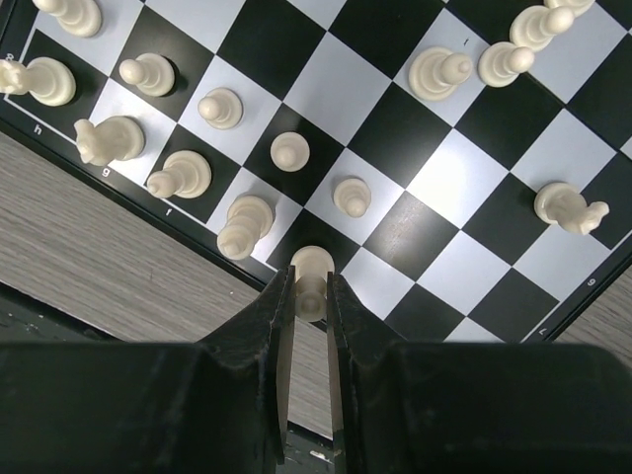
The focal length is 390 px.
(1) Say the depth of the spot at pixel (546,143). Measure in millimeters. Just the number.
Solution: 159
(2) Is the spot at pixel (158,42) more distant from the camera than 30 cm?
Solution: nope
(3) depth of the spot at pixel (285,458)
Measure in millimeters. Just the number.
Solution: 236
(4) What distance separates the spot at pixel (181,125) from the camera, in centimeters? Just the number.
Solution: 15.9
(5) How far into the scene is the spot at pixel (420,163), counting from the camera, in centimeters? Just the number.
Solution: 16.2
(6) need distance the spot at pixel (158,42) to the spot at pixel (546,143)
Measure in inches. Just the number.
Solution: 6.4
